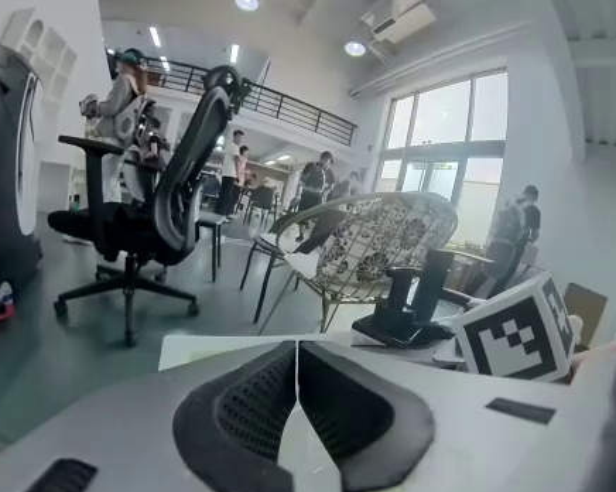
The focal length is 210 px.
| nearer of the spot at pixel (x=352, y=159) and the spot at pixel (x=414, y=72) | the spot at pixel (x=414, y=72) |
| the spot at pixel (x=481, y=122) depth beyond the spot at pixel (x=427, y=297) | 2.79 meters |
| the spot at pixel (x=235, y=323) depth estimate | 1.02 meters |
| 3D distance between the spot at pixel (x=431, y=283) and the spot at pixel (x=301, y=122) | 5.92 meters |
